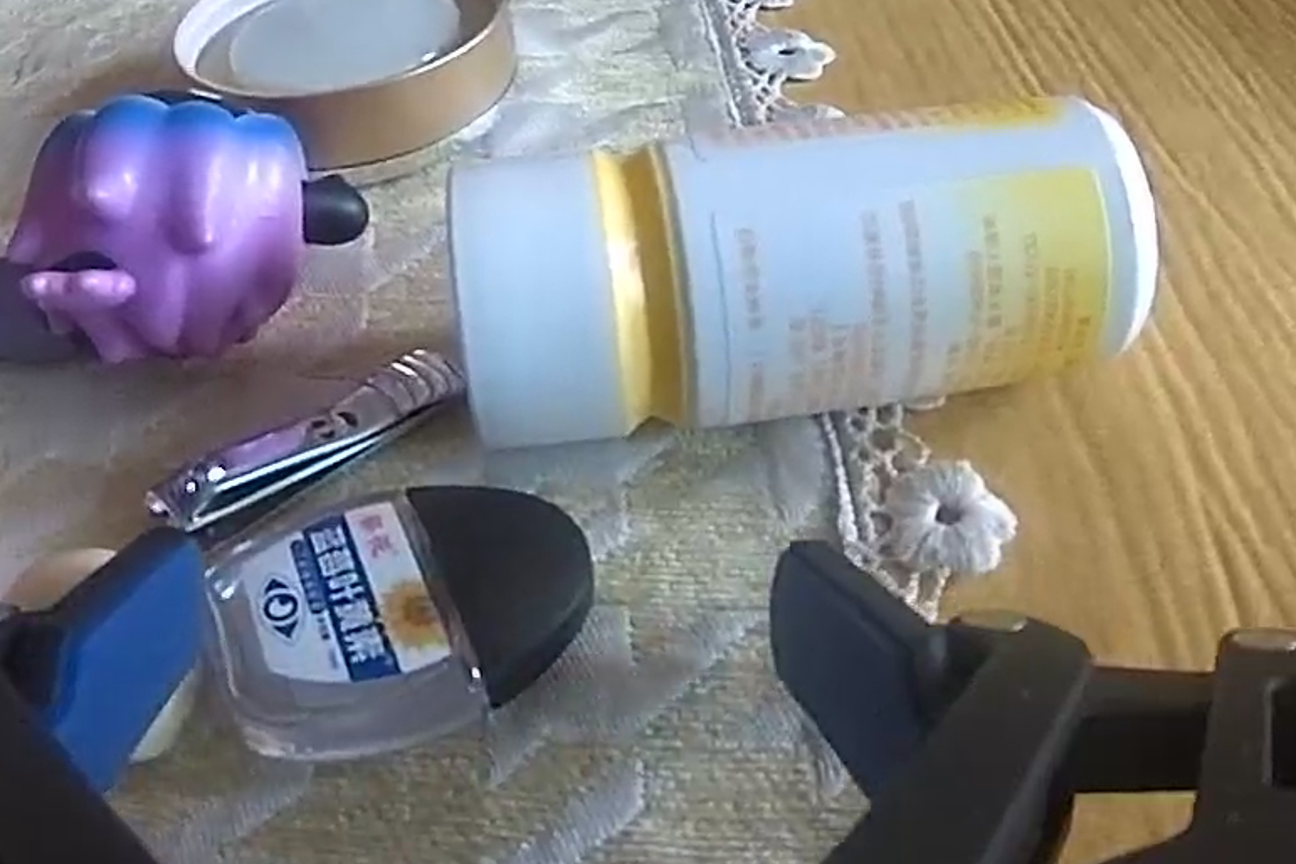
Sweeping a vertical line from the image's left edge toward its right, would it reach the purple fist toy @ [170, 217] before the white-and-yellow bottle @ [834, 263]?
Yes
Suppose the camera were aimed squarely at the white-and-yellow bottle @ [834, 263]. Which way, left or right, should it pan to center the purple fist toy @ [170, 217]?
Left
